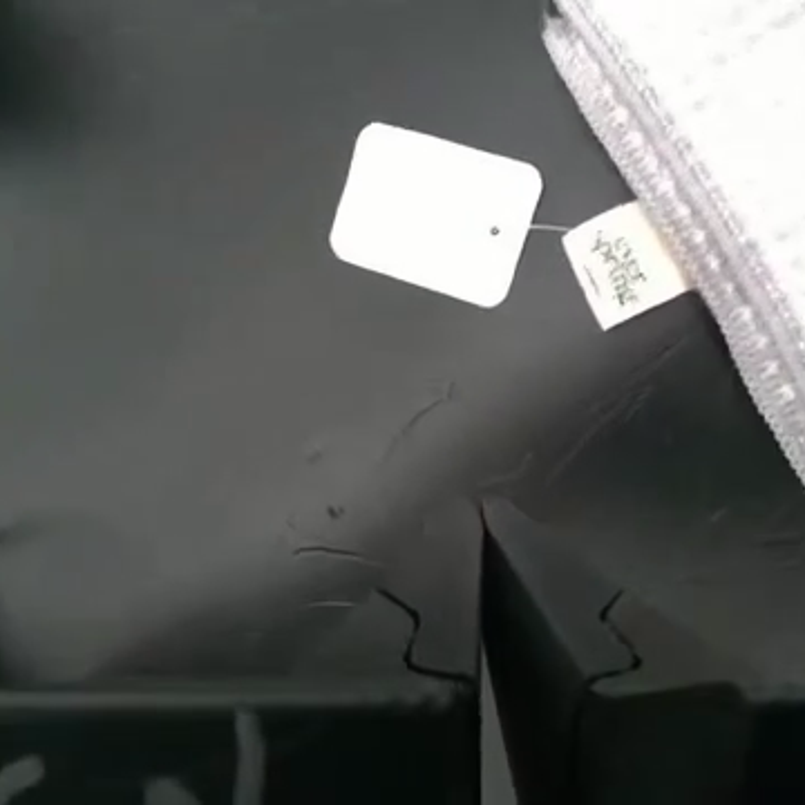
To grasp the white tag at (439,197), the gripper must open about 2 inches.
